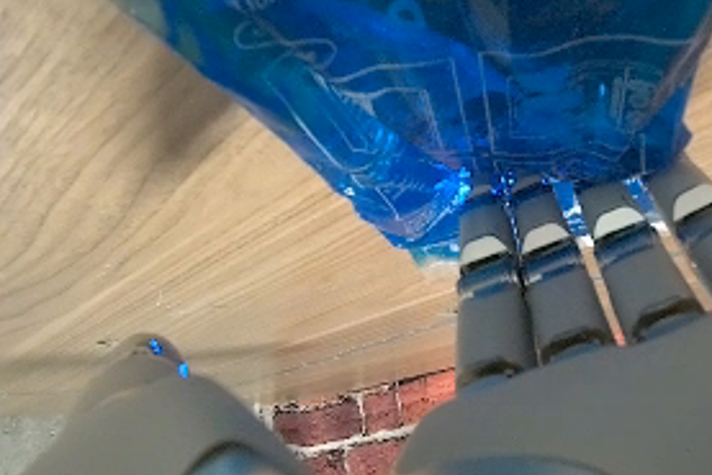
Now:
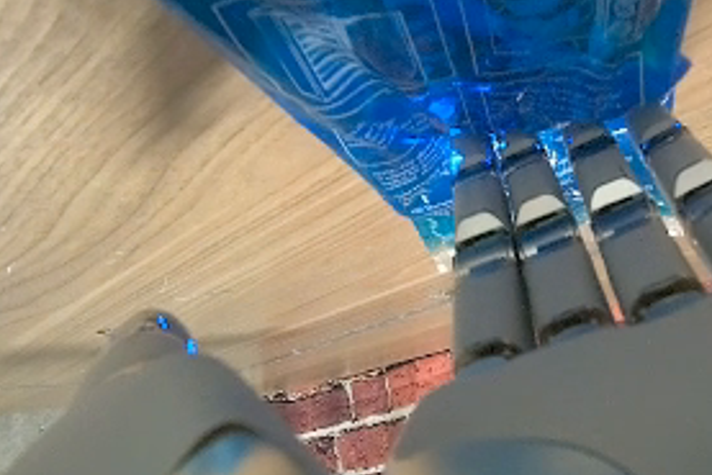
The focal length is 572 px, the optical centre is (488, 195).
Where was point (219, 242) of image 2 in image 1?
[211, 257]
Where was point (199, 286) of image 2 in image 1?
[196, 300]
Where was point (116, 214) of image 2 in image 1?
[99, 226]
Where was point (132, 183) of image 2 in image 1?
[110, 195]
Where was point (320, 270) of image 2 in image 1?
[320, 287]
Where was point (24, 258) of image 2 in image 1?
[9, 269]
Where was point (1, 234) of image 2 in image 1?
out of view
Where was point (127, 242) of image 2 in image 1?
[114, 255]
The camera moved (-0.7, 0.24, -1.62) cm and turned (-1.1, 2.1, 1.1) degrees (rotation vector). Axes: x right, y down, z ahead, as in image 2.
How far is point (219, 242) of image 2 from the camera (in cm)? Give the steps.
In image 1: (211, 257)
Lens distortion: small
With the camera's turn undone = (211, 257) rotated by (1.1, -2.1, -1.1) degrees = (186, 253)
Disparity in x = 186 - 219 = -33 px
Pixels from centre = 186 - 488 = -302 px
Depth = (focal length × move right - pixels from centre × move ahead) / disparity = (572 × (-0.7) - (-302) × (-1.62)) / (-33) = (-400.4 - 489.24) / (-33) = -889.64 / (-33) = 27.0 cm
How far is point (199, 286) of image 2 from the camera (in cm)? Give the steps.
In image 1: (196, 300)
Lens distortion: small, but non-square pixels can throw off triangulation
Depth by eye ≈ 33.8 cm
